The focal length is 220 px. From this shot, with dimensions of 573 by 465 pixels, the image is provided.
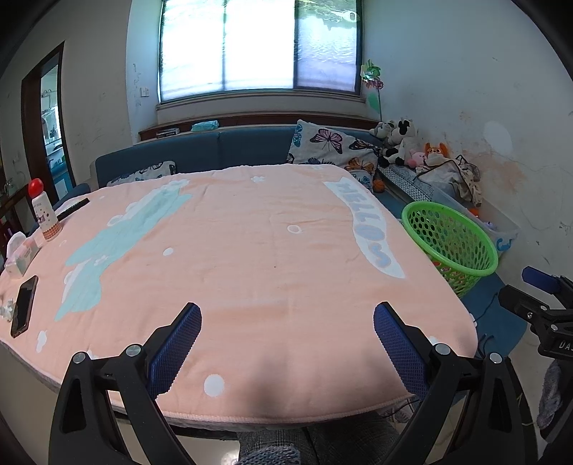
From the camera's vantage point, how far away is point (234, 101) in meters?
1.678

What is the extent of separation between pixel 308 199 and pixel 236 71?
194.5cm

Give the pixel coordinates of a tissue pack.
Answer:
[20, 256]

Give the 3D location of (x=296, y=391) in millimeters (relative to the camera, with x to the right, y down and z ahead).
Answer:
(10, 141, 176)

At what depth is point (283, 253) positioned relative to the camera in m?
0.344

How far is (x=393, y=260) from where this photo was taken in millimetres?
335

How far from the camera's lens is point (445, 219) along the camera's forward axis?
48.8cm

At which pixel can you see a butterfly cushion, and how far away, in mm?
[330,147], 1250 mm

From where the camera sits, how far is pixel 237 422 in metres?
0.149

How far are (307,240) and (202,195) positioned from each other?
0.306 meters

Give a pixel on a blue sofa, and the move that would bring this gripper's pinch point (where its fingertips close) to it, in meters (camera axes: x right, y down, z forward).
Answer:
(222, 150), offset (-0.406, -0.631, 1.163)

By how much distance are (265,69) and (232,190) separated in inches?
73.30

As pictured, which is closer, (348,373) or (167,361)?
(167,361)

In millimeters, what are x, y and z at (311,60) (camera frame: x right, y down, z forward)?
(253, -1775, 1579)

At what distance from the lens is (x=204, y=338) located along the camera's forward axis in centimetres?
21.8

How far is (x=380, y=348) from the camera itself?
8.30 inches

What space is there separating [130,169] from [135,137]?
326 millimetres

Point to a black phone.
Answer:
[24, 306]

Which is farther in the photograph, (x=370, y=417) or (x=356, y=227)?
(x=356, y=227)

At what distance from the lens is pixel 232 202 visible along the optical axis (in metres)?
0.485

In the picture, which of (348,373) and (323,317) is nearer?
(348,373)

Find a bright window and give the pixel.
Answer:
(258, 47)

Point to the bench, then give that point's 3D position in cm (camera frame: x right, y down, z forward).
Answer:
[251, 258], at (-5.2, 2.3, 33.3)
